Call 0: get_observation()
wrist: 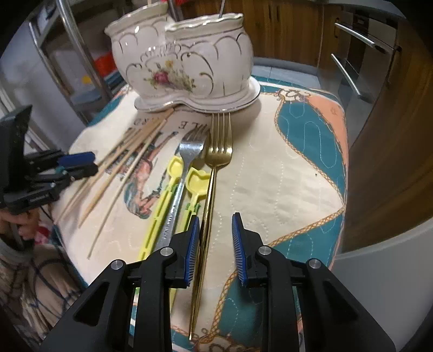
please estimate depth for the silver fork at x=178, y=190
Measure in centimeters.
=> 14.8
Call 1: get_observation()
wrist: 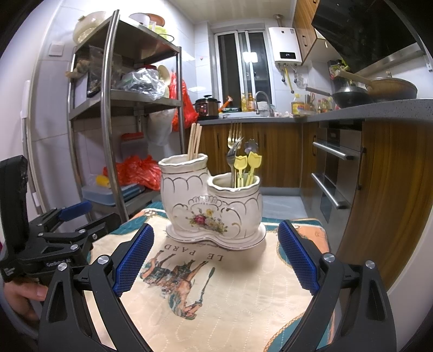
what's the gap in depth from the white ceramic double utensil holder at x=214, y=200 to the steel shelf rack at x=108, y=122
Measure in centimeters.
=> 20.9
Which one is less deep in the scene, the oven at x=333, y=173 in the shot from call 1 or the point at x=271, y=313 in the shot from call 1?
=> point at x=271, y=313 in the shot from call 1
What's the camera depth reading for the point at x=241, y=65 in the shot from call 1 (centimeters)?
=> 193.5
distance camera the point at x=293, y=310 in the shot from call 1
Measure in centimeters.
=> 13.6
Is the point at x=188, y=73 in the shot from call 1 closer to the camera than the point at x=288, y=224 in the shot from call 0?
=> No.
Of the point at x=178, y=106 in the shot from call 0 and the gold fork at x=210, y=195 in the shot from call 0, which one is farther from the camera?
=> point at x=178, y=106 in the shot from call 0
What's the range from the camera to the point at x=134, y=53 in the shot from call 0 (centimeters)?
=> 12.5
